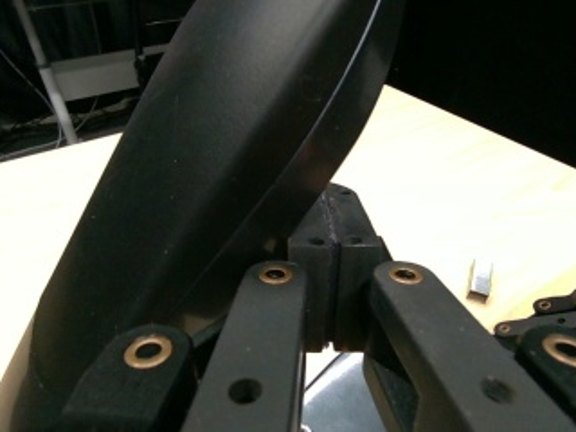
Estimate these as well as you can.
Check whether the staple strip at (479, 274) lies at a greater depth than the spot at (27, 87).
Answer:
no
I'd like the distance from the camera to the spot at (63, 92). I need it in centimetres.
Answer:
143 cm
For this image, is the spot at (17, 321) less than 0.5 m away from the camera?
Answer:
yes
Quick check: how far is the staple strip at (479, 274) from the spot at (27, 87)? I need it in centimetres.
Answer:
186 cm
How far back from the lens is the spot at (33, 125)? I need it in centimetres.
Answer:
170 cm
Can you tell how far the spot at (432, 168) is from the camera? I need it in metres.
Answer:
0.40 m
